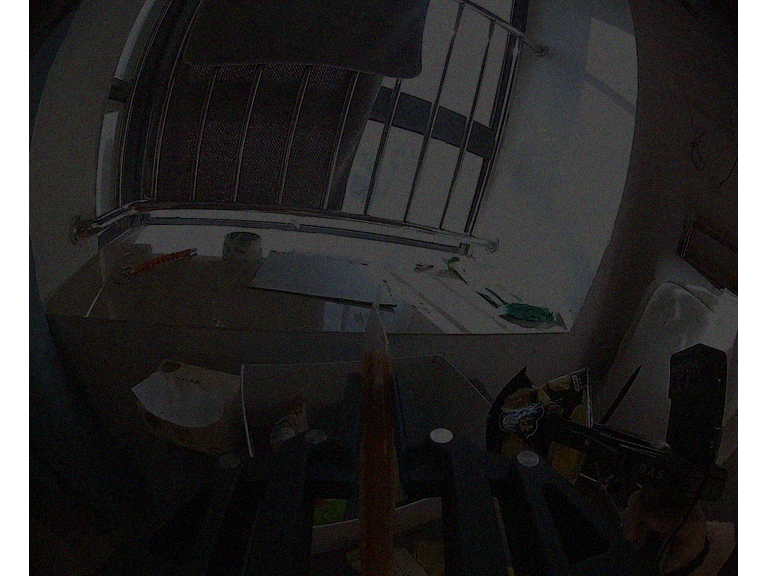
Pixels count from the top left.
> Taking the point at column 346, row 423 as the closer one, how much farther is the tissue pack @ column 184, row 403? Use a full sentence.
The depth of the tissue pack @ column 184, row 403 exceeds that of the point at column 346, row 423 by 0.175 metres.
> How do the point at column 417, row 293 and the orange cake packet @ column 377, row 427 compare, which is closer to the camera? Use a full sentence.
Out of the point at column 417, row 293 and the orange cake packet @ column 377, row 427, closest to the camera is the orange cake packet @ column 377, row 427.
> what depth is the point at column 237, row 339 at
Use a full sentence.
The camera is separated from the point at column 237, row 339 by 0.360 metres.
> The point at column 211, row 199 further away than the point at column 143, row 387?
yes
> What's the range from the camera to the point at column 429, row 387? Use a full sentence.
The distance between the lens and the point at column 429, row 387 is 0.434 metres.
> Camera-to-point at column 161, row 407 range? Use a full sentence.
The camera sees the point at column 161, row 407 at a depth of 0.227 metres.
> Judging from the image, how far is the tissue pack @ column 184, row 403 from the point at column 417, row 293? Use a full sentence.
The direct distance between the tissue pack @ column 184, row 403 and the point at column 417, row 293 works out to 0.500 metres.
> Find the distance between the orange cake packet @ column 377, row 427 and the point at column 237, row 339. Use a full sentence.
From the orange cake packet @ column 377, row 427 to the point at column 237, row 339 it is 0.334 metres.
